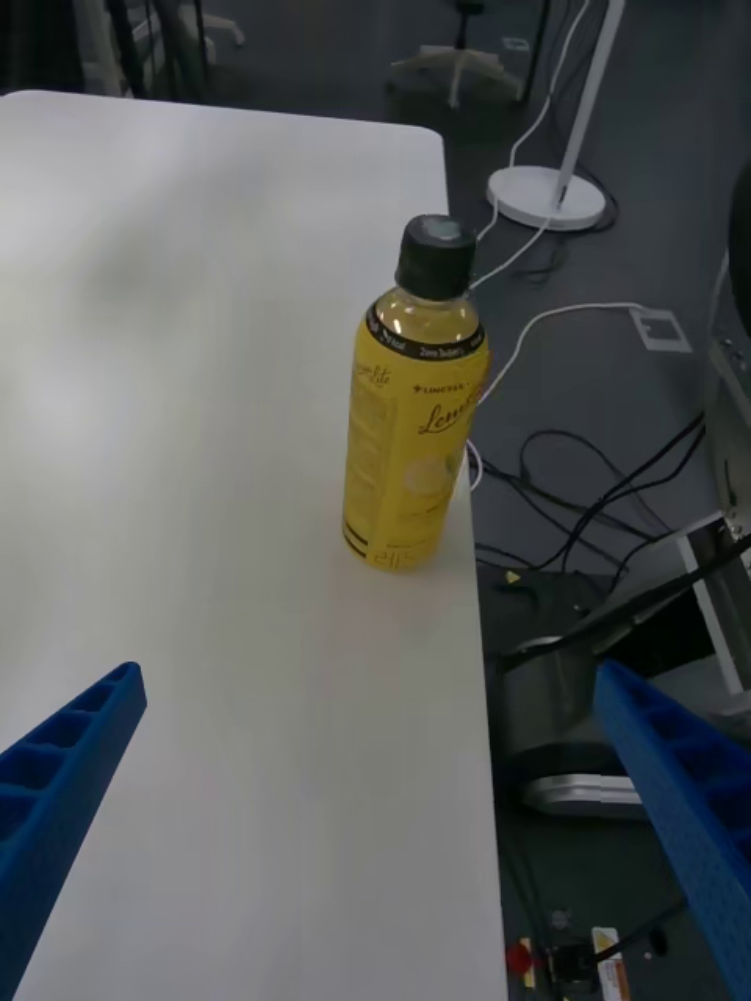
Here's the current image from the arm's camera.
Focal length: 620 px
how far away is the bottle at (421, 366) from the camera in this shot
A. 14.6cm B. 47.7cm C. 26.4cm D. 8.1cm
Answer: C
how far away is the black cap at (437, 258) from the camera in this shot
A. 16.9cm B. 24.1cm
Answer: B
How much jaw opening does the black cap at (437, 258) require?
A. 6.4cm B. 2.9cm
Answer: B
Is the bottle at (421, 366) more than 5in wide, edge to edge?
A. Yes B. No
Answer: B
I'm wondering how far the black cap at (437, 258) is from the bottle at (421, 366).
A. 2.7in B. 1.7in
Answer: B
